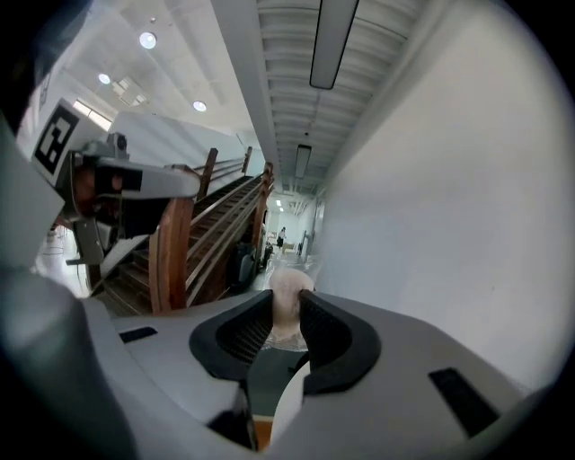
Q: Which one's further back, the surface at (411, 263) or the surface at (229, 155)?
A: The farther one is the surface at (229, 155).
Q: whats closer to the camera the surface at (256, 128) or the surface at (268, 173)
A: The nearer one is the surface at (256, 128).
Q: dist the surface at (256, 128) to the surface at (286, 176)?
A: Roughly 2.05 meters.
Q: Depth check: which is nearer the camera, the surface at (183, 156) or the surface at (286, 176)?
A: the surface at (183, 156)
